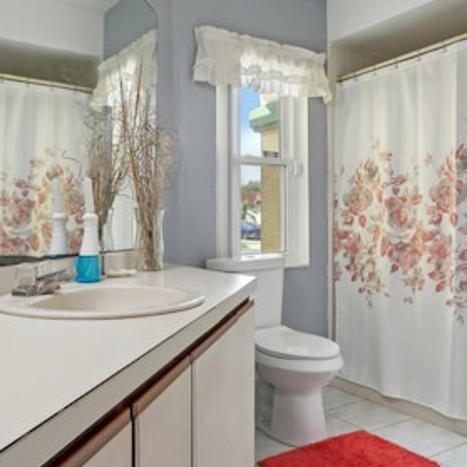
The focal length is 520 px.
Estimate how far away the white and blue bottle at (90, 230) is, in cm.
166.8
